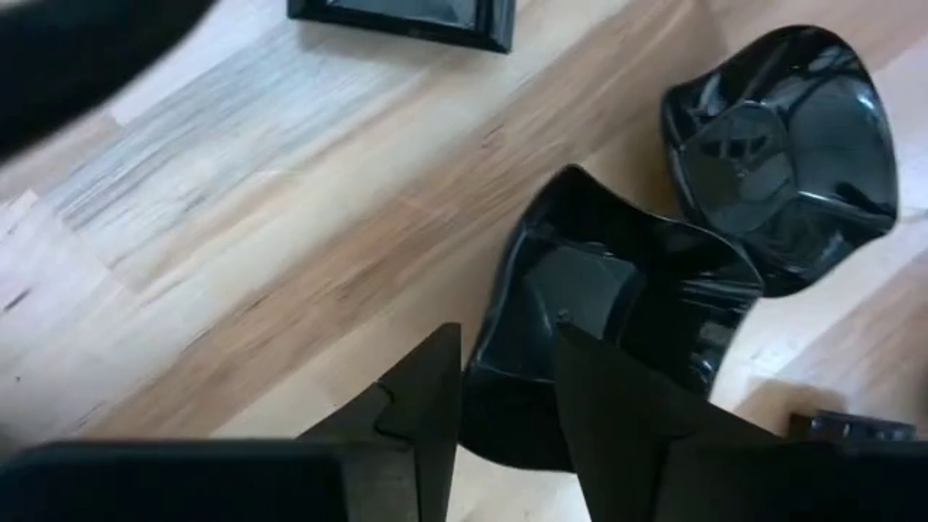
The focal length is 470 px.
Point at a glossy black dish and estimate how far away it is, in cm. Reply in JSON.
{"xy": [777, 138], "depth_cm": 15.4}
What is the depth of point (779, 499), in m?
0.04
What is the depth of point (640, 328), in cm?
15.0
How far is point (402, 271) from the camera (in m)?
0.16
